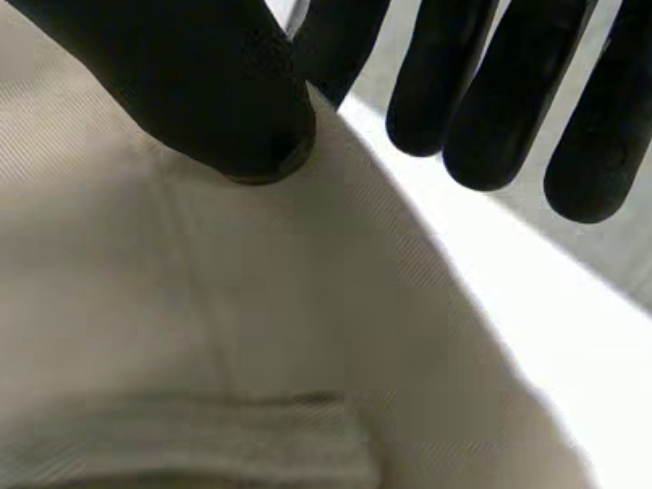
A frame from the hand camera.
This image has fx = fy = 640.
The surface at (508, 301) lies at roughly 479 mm from the camera.
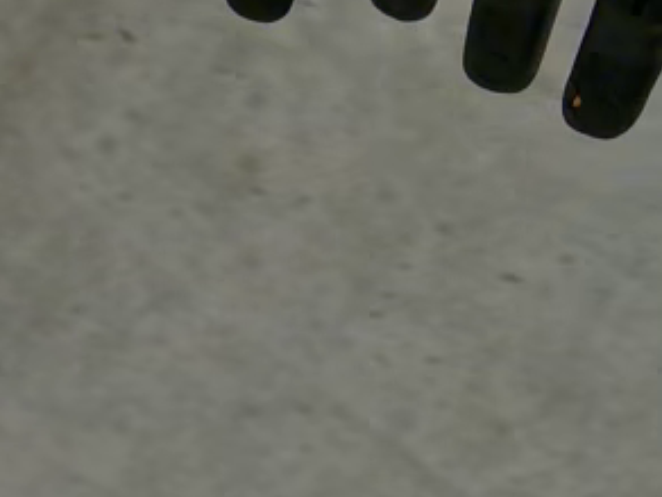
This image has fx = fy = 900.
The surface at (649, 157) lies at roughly 650 mm from the camera.
